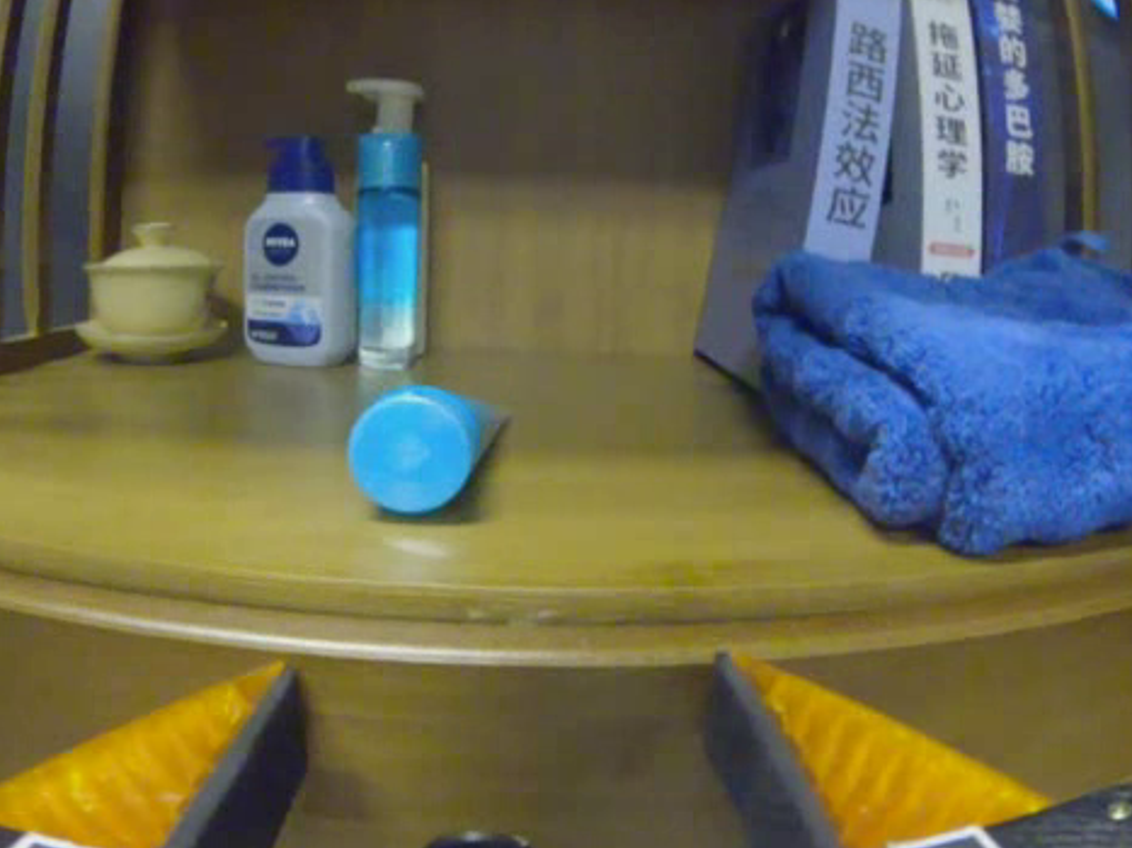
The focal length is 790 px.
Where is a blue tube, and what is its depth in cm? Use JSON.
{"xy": [422, 444], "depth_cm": 19.6}
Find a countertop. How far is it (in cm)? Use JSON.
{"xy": [110, 493], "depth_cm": 20.0}
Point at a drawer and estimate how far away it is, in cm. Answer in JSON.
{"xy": [500, 808], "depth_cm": 15.0}
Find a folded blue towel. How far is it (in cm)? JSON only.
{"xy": [1036, 396], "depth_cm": 16.2}
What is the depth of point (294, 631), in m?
0.150
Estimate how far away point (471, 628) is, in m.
0.156
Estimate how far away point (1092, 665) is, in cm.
15.3
